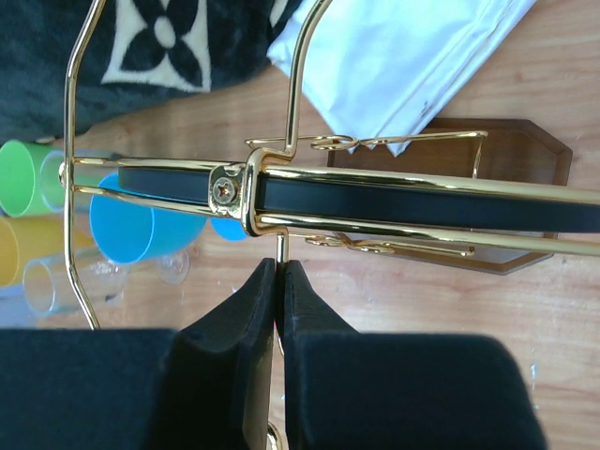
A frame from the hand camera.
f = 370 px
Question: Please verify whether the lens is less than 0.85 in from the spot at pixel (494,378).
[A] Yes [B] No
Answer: B

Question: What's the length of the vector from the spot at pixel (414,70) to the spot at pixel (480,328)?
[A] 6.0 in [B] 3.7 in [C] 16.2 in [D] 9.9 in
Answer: D

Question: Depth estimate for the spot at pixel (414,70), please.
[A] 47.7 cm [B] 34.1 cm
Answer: B

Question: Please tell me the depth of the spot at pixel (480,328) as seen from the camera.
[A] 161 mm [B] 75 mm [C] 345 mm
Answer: C

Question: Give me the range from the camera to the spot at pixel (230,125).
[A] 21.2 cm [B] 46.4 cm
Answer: B

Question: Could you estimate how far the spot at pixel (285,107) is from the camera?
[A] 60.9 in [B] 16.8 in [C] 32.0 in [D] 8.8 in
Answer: B

